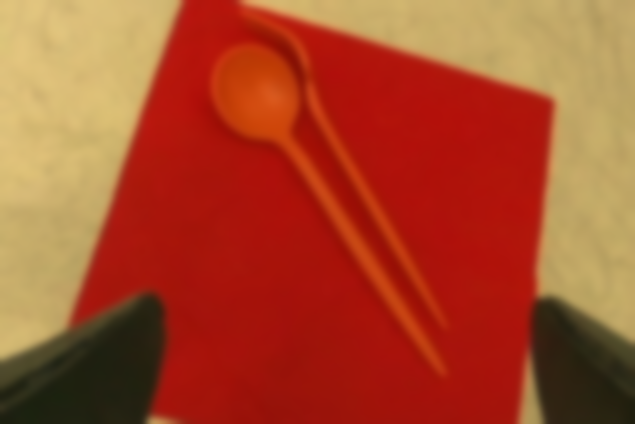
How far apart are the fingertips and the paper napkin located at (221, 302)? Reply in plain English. The gap is 15.9 cm.
